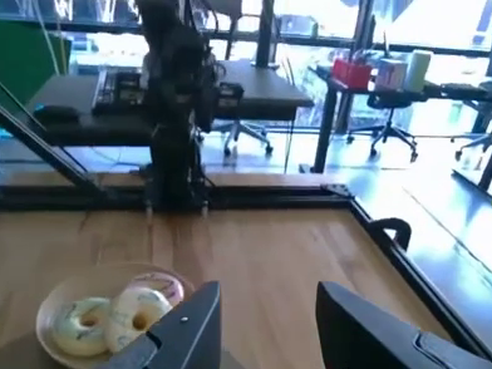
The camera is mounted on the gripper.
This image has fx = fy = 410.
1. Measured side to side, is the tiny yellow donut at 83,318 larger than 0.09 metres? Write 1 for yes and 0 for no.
0
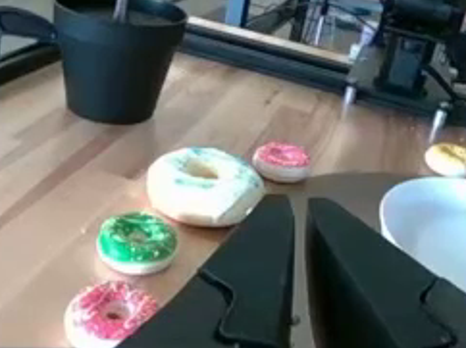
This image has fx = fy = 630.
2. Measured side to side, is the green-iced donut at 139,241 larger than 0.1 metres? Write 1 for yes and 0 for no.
0
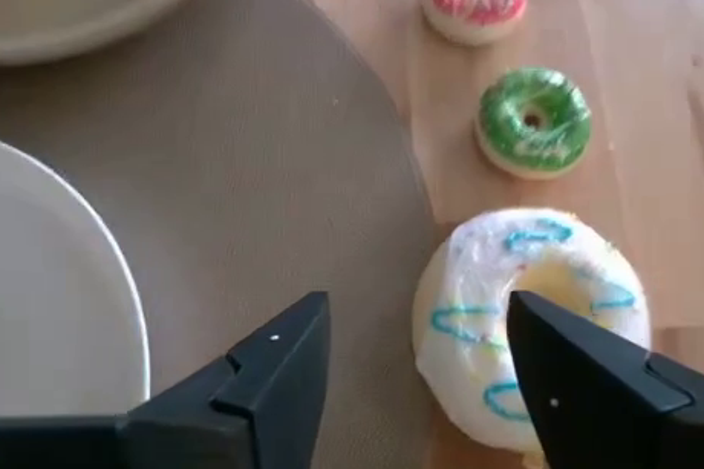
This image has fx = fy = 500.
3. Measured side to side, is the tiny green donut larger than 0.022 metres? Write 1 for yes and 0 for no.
1
